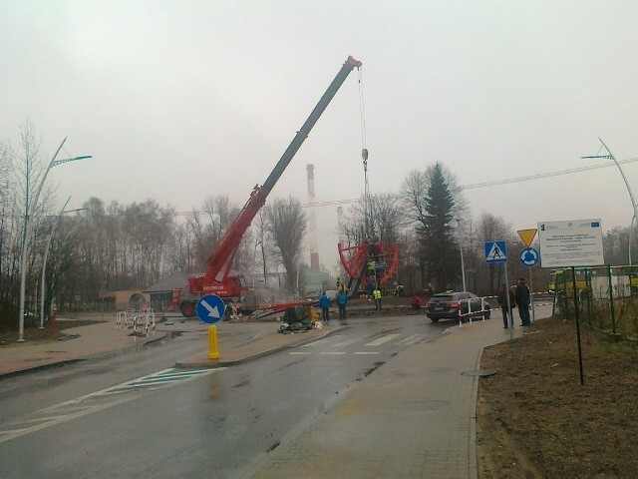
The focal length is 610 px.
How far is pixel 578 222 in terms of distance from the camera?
10.2m

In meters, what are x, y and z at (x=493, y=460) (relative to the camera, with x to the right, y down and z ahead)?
(1.73, 2.19, 6.04)

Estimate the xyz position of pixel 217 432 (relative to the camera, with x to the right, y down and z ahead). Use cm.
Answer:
(-133, 253, 800)

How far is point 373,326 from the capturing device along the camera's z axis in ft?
89.4

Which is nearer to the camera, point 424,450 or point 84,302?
point 424,450

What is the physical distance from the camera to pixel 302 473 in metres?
5.76

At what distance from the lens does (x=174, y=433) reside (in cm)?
804

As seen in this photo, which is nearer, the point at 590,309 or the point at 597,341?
the point at 597,341

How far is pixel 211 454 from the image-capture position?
272 inches

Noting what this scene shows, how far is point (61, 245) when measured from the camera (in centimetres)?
4459

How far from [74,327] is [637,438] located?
36417mm

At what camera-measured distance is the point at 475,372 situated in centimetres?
1177

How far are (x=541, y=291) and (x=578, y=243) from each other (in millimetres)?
56347

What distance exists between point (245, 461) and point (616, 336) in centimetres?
1090

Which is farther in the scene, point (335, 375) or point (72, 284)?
point (72, 284)

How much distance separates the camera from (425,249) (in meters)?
62.7

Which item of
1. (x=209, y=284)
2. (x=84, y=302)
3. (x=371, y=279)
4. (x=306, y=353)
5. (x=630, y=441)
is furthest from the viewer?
(x=84, y=302)

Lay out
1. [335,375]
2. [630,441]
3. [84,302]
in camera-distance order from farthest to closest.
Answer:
[84,302] → [335,375] → [630,441]

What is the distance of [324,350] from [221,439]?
34.1 ft

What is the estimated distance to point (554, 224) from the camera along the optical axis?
10273 millimetres

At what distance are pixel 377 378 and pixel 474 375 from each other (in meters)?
1.81

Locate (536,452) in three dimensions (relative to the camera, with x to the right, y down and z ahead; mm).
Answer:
(2193, 2143, 6141)

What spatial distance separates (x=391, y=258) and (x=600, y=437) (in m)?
45.0
